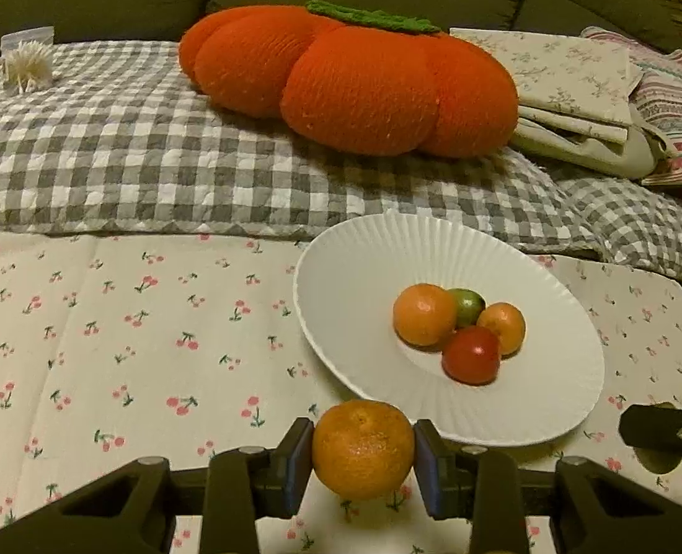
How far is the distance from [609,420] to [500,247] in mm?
162

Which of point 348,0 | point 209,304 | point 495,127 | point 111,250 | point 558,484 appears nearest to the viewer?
point 558,484

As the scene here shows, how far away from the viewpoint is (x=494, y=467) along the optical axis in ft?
0.301

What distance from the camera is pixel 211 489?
0.269 feet

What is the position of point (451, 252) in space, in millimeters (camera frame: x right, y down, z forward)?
(88, -20, 361)

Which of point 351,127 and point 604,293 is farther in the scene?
point 604,293

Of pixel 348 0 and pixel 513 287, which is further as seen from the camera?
pixel 348 0

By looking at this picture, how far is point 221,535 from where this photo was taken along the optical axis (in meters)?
0.066

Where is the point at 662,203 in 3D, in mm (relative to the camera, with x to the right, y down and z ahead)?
(464, -120, 551)

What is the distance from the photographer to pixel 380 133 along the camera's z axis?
363 mm

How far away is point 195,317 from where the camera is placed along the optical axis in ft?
0.953

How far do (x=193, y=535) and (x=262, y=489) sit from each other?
12.1 centimetres

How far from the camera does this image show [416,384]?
261mm

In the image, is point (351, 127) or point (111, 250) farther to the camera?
point (351, 127)

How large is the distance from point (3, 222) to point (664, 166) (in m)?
0.808

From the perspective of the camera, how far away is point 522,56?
62.7 centimetres

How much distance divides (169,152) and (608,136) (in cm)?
53.9

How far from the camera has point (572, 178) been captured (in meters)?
0.589

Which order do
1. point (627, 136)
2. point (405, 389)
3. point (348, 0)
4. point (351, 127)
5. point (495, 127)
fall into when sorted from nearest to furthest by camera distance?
point (405, 389)
point (351, 127)
point (495, 127)
point (627, 136)
point (348, 0)

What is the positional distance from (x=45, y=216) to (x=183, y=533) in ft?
0.898

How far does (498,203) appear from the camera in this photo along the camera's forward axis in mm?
430

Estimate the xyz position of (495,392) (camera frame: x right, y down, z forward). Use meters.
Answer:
(0.096, 0.071, 0.270)

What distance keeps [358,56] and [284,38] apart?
66 millimetres
